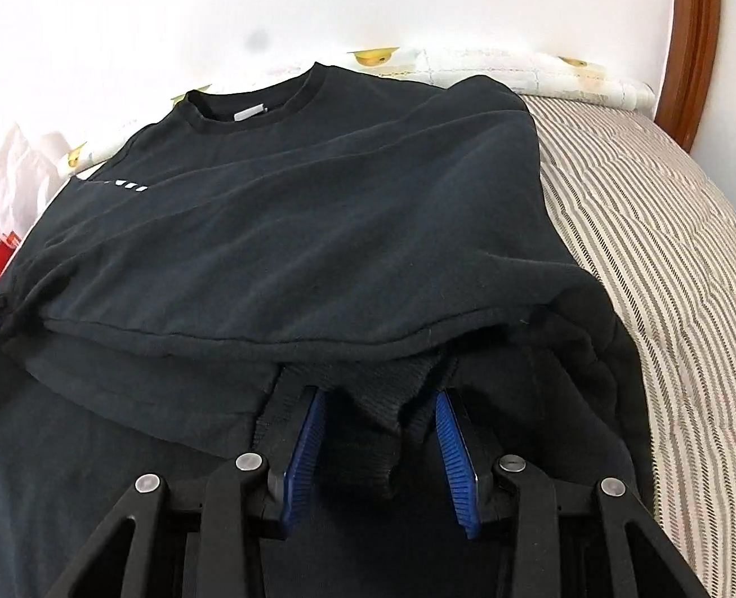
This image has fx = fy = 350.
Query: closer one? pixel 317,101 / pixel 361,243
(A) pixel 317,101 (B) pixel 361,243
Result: (B)
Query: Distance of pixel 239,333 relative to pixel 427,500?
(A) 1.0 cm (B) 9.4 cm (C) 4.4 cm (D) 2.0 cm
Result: (B)
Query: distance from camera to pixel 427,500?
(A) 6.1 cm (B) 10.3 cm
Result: (B)
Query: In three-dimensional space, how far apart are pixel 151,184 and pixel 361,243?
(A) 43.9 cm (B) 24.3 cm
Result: (B)
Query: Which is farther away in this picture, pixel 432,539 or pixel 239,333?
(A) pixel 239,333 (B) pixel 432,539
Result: (A)
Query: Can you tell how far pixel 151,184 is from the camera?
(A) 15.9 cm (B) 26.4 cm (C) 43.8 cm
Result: (B)
